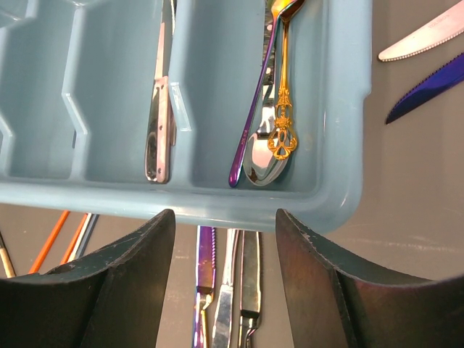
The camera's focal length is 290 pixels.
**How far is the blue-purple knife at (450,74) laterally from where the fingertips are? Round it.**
18 centimeters right

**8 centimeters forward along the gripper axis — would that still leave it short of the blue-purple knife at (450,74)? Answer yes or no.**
Yes

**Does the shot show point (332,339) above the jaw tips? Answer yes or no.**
No

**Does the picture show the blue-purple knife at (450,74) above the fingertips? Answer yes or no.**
Yes

